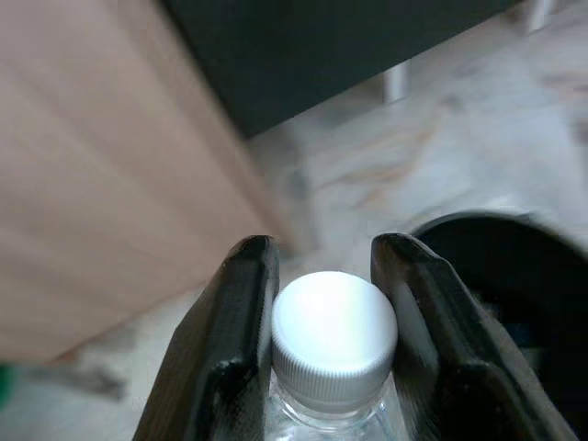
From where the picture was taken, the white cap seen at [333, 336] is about 3 in away.
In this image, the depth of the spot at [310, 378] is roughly 3 in.
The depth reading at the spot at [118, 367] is 32 in.
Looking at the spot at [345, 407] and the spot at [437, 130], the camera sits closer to the spot at [345, 407].
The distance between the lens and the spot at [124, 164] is 16 in.
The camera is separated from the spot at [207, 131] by 16 in.
